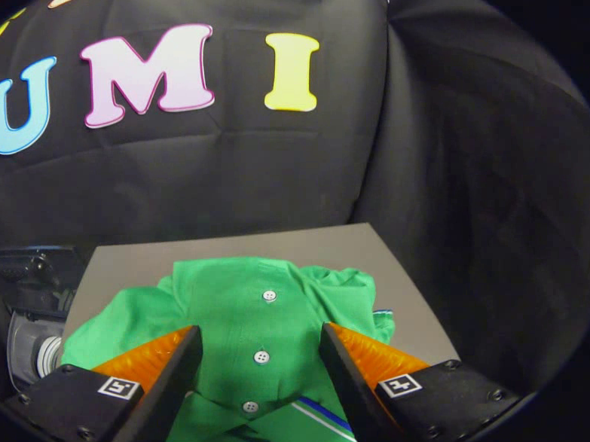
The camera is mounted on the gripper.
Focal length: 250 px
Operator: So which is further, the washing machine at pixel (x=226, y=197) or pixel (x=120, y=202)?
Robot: No washing machine in this image.
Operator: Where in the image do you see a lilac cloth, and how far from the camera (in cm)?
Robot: Not found.
Operator: Less than 8.3 centimetres from the camera: is that where the green shirt at pixel (x=235, y=307) is?
Robot: No.
Operator: Point to a grey table.
Robot: (x=371, y=247)
